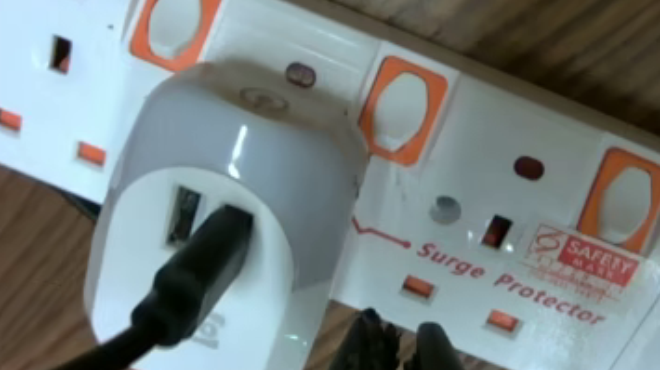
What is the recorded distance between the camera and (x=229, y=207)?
0.112 metres

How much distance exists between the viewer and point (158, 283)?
9.6 centimetres

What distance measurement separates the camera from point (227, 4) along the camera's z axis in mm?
138

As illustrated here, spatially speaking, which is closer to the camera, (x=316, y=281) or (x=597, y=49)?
(x=316, y=281)

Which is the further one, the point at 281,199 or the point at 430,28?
the point at 430,28

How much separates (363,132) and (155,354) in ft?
0.214

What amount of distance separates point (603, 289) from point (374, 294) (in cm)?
5.6

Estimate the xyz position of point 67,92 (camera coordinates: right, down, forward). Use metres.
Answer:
(-0.061, -0.022, 0.150)

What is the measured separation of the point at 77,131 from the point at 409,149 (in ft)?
0.265

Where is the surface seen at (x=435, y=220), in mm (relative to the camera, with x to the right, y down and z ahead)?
(25, 8, 140)

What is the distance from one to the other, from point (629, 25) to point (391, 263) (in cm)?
8.3

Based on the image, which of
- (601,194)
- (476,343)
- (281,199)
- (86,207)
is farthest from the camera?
(86,207)

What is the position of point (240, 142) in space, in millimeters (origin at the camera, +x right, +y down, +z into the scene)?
(-15, -8, 109)

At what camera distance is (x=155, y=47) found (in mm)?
141

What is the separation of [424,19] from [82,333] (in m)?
0.155

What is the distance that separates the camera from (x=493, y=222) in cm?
13.8

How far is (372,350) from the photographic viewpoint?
0.084 meters

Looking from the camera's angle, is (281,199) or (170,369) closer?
(281,199)

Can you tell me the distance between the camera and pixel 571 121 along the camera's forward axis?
13.0cm

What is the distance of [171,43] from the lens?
0.141 m

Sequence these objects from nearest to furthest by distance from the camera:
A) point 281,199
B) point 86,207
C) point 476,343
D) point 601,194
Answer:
1. point 281,199
2. point 601,194
3. point 476,343
4. point 86,207

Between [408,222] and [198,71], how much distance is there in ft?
0.189

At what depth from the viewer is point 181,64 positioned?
0.141 meters
